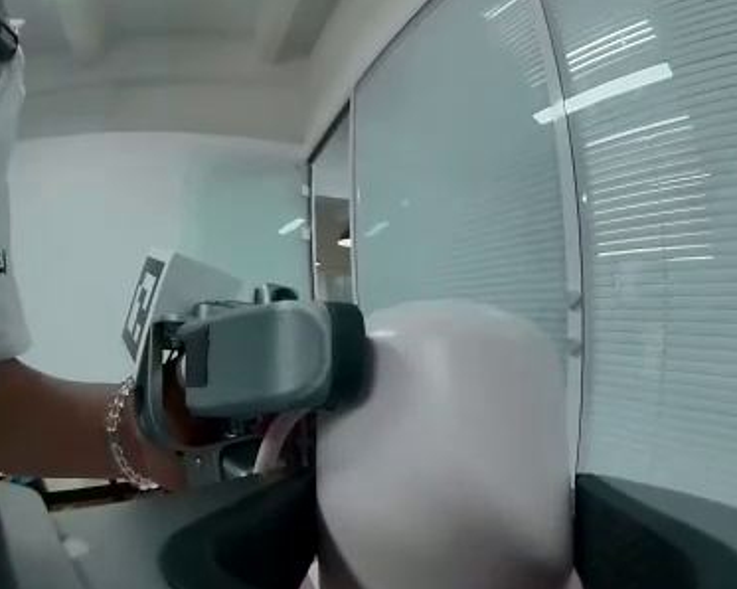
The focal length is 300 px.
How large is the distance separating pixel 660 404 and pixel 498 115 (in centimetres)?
77.2

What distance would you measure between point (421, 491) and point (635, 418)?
591 mm

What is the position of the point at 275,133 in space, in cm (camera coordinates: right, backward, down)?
(-80.3, -242.4, -132.3)

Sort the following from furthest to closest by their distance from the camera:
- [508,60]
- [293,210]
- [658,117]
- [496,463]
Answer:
[293,210] > [508,60] > [658,117] > [496,463]

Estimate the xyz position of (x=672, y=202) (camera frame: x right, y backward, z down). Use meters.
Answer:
(0.493, -0.336, -0.179)

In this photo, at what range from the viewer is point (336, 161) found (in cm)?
216.7

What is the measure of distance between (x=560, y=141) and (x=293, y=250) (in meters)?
2.089

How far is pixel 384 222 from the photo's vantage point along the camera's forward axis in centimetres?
124.4

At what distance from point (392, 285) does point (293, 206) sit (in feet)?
4.949

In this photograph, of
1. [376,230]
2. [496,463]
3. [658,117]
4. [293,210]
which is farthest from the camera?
[293,210]

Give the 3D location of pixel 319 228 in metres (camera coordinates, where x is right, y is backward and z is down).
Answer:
(-0.399, -2.456, -0.527)

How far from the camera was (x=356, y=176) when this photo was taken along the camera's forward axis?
1.507 m

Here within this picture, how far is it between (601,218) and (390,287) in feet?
2.768

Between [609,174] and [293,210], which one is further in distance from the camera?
[293,210]

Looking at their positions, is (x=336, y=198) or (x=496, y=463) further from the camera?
(x=336, y=198)

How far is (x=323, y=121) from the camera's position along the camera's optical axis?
1997 mm

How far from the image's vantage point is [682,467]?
28.0cm

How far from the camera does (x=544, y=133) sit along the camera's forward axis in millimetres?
565

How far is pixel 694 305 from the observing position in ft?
0.992

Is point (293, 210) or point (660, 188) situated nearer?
point (660, 188)

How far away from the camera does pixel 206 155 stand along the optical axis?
2085mm

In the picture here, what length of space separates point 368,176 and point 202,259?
1359 millimetres

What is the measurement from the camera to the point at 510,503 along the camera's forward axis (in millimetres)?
57
